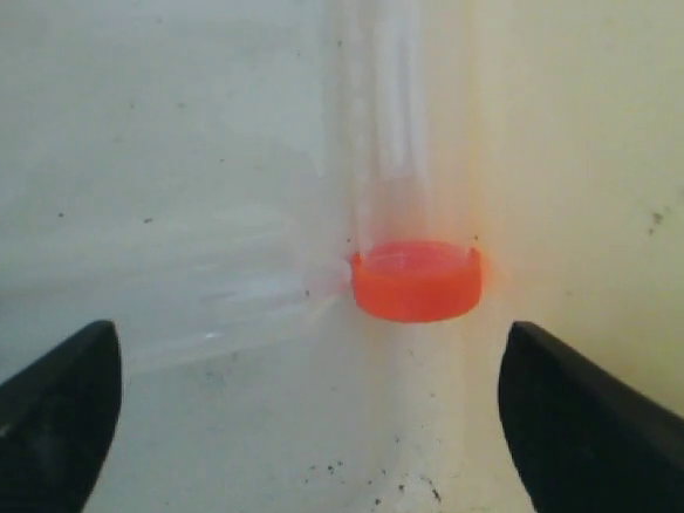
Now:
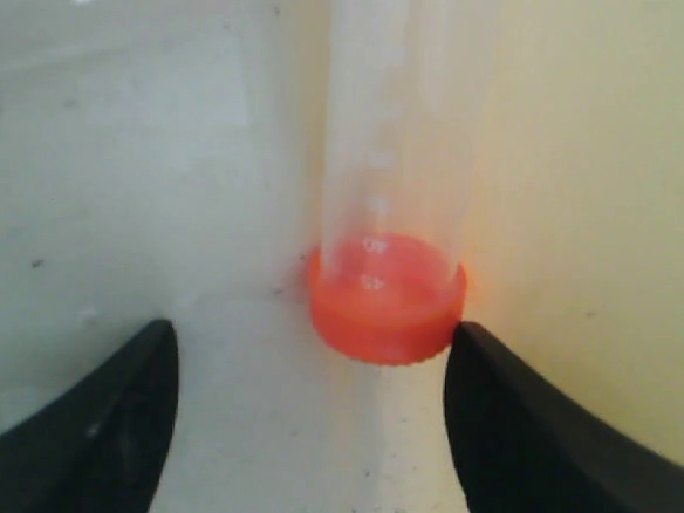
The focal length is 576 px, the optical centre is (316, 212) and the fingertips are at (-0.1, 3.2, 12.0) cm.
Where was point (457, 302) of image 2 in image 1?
[472, 272]
